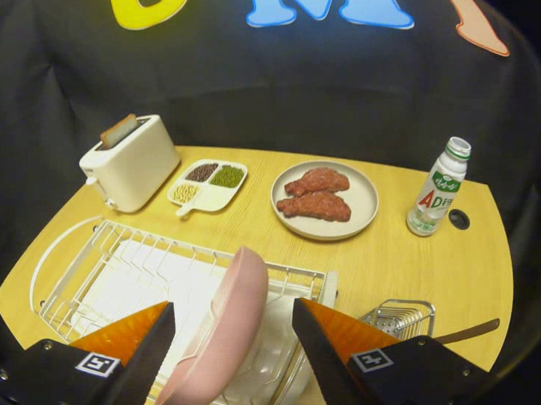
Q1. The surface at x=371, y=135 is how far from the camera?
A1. That's 514 millimeters.

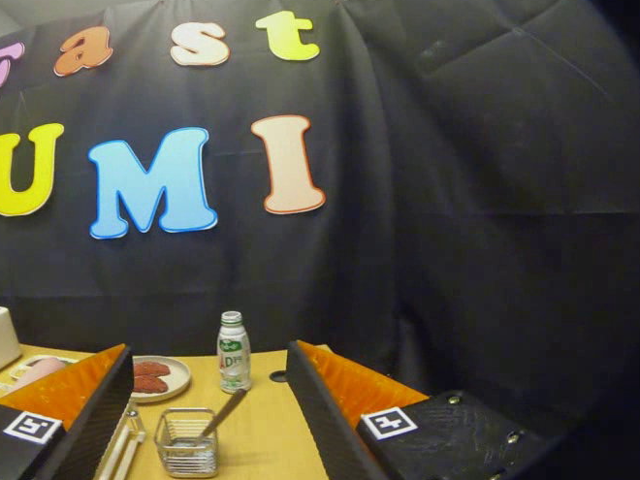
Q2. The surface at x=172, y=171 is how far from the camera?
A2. That's 721 millimeters.

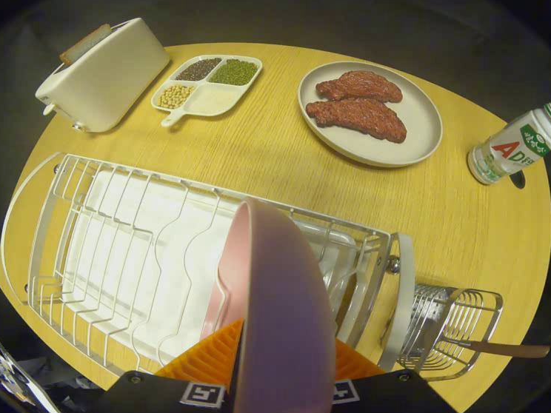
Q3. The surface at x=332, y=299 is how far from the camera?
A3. That's 220 millimeters.

